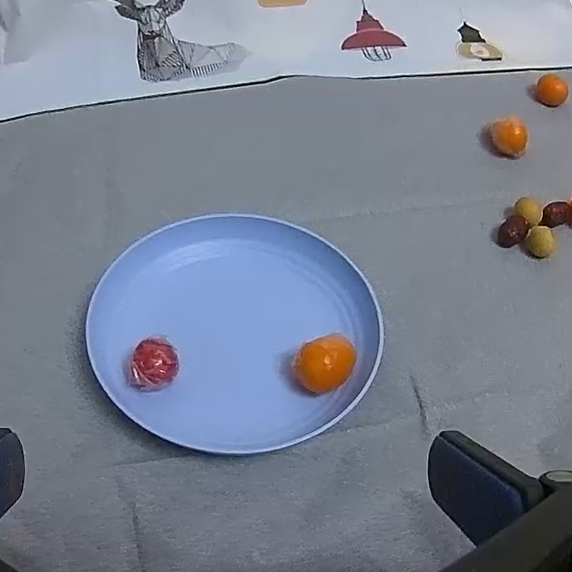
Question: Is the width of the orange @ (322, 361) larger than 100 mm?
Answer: no

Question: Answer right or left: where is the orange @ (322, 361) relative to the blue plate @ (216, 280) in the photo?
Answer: right

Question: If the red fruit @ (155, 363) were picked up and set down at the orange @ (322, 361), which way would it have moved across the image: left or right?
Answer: right

